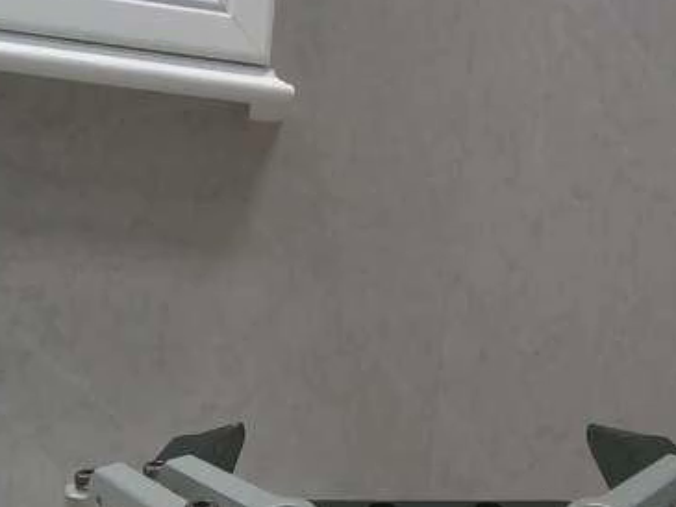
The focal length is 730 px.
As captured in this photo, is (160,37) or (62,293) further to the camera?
(62,293)

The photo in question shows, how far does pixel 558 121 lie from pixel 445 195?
0.430ft

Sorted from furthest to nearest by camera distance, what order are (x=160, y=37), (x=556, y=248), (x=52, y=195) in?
(x=556, y=248), (x=52, y=195), (x=160, y=37)

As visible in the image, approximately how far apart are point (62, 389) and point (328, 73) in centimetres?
35.7

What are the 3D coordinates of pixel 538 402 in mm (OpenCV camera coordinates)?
(195, 146, 698)

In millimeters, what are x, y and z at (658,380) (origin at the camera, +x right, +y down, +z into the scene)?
(325, 129, 716)

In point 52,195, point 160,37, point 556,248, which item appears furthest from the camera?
point 556,248

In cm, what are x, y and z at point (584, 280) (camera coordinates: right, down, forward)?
(24.0, 2.6, 69.7)

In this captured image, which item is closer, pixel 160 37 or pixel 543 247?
pixel 160 37

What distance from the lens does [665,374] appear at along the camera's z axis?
2.355 feet

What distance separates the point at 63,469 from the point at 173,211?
0.243 m

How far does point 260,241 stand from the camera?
25.47 inches

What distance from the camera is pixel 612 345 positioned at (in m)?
0.706

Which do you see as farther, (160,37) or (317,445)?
(317,445)

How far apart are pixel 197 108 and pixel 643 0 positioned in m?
0.431

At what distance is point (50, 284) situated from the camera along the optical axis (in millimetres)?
620

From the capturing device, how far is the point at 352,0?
642mm

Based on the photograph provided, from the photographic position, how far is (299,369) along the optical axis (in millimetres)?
660

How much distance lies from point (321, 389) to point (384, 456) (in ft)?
0.292

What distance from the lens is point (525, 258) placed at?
686 mm

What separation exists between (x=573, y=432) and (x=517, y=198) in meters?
0.240

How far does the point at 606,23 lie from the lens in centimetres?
67.8

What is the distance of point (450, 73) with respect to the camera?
66.0 cm
